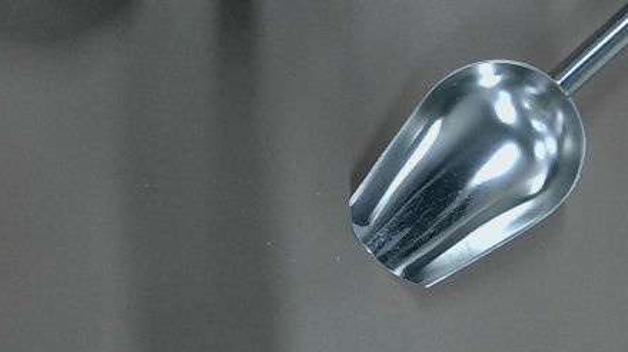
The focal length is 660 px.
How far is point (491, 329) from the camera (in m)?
0.41
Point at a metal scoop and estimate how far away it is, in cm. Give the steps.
Position in the image: (482, 162)
Edge pixels: (484, 61), (582, 160)
Apparent size = sqrt((582 - 484)^2 + (160 - 61)^2) = 139 px
Real size: about 7.7 cm
Depth = focal length * real size / apparent size = 660 * 7.7 / 139 = 36.6 cm
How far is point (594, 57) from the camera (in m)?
0.37
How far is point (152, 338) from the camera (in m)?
0.41
